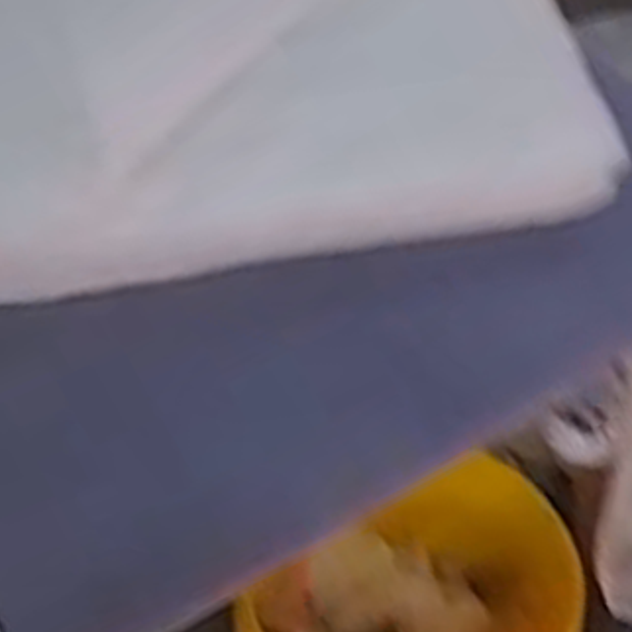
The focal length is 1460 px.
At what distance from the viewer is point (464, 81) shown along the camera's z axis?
3.559 feet

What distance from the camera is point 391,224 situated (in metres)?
1.06

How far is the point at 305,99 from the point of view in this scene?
1063 millimetres

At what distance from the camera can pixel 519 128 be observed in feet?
3.56

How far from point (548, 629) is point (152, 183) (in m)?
0.56

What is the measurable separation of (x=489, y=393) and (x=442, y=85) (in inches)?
9.22

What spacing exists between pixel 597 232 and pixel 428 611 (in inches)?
20.35

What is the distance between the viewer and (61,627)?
897 mm

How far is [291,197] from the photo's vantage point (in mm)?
1041

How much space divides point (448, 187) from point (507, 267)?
73mm

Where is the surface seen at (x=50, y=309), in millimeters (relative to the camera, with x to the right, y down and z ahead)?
(-186, -5, 1021)

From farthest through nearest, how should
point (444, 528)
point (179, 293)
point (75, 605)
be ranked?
1. point (444, 528)
2. point (179, 293)
3. point (75, 605)

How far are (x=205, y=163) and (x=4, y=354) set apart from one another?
0.19m

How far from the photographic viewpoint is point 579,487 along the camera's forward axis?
4.399 feet

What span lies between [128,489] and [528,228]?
0.36 metres

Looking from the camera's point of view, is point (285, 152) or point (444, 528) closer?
point (285, 152)

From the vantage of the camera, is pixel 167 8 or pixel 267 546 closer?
pixel 267 546

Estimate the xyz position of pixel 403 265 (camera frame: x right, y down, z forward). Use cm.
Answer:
(6.3, -3.6, 105.7)

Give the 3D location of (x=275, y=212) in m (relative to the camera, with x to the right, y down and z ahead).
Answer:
(-0.029, -0.073, 1.042)

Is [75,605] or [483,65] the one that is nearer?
[75,605]

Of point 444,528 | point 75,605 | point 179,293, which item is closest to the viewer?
point 75,605

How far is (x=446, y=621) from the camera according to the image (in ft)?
4.75

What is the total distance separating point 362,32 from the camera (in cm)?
109.7
